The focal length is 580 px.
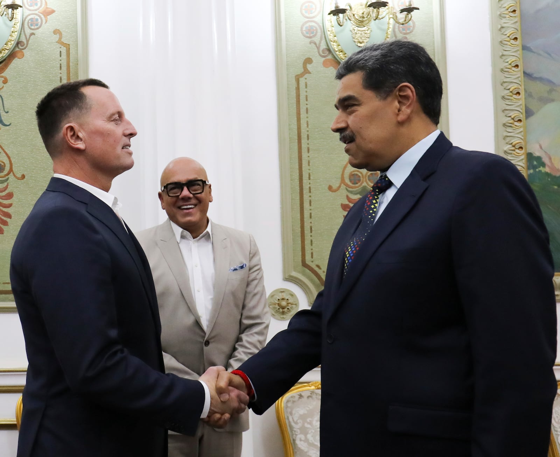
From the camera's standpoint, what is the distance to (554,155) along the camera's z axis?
4066 millimetres

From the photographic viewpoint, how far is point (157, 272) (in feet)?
9.57

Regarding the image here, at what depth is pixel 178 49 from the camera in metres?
3.84

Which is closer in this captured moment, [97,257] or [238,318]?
[97,257]

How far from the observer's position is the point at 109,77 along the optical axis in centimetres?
393

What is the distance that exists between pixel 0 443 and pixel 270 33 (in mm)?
3287

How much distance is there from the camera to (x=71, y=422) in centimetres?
160

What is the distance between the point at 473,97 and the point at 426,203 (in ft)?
9.26

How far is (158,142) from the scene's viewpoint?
3.77m

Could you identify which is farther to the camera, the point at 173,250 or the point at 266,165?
the point at 266,165

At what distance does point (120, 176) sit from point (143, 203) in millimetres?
233

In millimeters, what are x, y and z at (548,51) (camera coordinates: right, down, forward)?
(1916, -1264, 4109)

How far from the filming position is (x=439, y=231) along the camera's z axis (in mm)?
1481

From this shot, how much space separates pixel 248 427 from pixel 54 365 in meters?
1.57

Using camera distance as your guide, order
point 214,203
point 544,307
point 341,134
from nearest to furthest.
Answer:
1. point 544,307
2. point 341,134
3. point 214,203

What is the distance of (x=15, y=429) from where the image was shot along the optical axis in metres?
3.71

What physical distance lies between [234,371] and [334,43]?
2.72 metres

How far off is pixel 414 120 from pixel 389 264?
0.49 meters

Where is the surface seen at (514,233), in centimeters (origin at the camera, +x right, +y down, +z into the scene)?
(56, 1, 137)

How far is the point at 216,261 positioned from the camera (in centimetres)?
300

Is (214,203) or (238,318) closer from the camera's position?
(238,318)

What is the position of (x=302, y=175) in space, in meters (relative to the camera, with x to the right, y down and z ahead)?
(0.16, -0.37, 3.99)

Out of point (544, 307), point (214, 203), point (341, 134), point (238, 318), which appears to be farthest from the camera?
point (214, 203)
